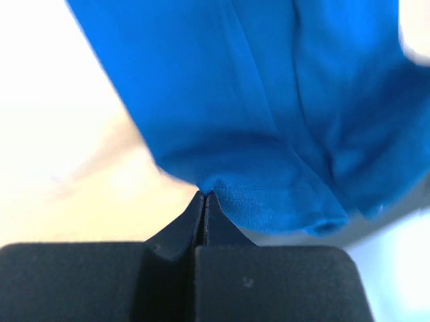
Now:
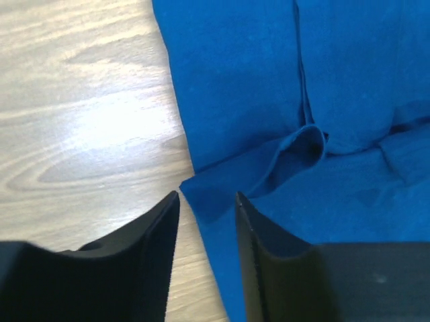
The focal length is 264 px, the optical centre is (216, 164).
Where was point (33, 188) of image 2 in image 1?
out of view
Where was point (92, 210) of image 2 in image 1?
out of view
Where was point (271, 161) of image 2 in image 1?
moved
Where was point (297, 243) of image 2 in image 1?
on the gripper
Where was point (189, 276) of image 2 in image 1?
out of view
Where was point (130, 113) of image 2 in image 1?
out of view
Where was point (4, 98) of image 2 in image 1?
out of view
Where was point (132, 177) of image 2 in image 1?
out of view
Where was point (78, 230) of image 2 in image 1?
out of view
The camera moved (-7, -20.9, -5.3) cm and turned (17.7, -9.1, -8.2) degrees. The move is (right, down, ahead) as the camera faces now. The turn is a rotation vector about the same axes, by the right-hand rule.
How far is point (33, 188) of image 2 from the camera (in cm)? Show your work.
Match in image 1: out of view, so can't triangulate
Depth by eye ≈ 19.6 cm
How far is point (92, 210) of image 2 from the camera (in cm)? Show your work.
Match in image 1: out of view, so can't triangulate
Depth by eye ≈ 20.3 cm
